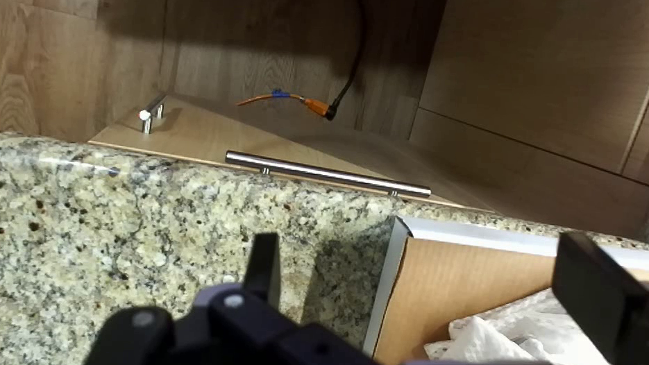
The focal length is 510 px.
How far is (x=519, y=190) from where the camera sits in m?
0.74

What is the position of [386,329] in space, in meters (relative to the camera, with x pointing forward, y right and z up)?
(0.438, 0.054, -0.128)

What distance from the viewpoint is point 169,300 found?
1.304 feet

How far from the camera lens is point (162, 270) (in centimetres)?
39.1

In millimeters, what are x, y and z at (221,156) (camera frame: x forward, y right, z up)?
(449, -91, 23)

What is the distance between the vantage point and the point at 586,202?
599 millimetres

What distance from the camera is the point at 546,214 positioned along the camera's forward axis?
66.4 centimetres

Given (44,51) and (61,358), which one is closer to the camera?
(61,358)

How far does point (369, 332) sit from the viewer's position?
1.435 ft

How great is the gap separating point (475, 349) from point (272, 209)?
18.8 cm

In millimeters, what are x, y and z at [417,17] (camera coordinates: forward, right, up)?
(1229, 221, 393)

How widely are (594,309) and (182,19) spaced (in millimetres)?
1139

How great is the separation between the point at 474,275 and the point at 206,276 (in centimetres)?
22.8

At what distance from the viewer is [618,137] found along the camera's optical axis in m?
0.58

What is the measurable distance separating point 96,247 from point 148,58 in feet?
2.80

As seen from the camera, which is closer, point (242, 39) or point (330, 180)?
point (330, 180)

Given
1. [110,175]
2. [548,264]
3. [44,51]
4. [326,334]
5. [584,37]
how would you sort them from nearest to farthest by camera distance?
1. [326,334]
2. [110,175]
3. [548,264]
4. [584,37]
5. [44,51]

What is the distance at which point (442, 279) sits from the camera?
43.6 centimetres

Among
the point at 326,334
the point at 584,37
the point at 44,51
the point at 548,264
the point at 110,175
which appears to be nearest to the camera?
the point at 326,334

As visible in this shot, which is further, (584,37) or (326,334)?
(584,37)

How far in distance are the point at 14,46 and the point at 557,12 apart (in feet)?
3.42

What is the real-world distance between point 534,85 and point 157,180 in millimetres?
611

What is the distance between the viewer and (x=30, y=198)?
36.2 cm
